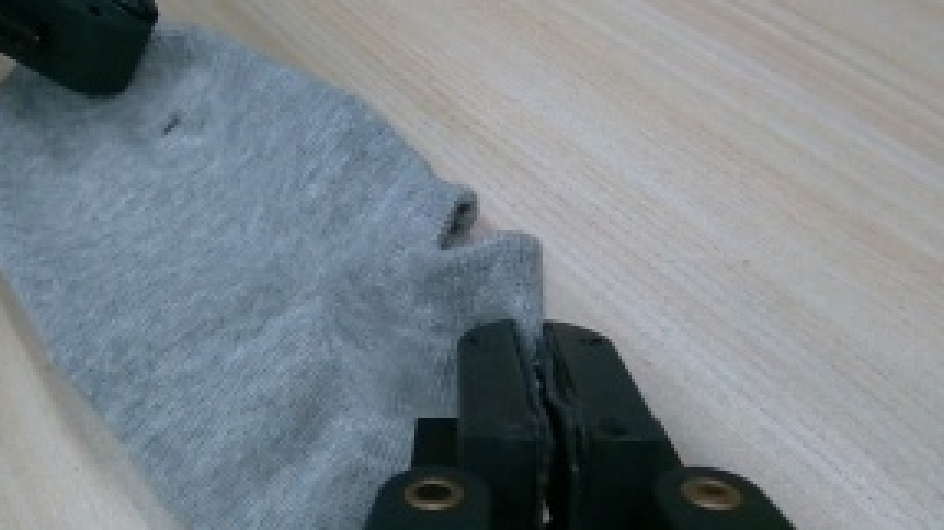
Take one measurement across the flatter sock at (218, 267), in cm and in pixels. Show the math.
True size: about 8.8 cm
Edges: (99, 412), (357, 101)
Size in the image = sqrt((357 - 99)^2 + (412 - 101)^2) = 404 px
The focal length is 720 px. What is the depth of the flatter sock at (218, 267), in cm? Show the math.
Distance = focal length * true size / size in the image = 720 * 8.8 / 404 = 15.7 cm
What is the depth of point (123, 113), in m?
0.175
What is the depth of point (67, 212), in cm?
16.8
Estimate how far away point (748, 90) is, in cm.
16.8
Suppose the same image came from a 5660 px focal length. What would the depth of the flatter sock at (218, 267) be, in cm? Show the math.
Distance = focal length * true size / size in the image = 5660 * 8.8 / 404 = 123.3 cm
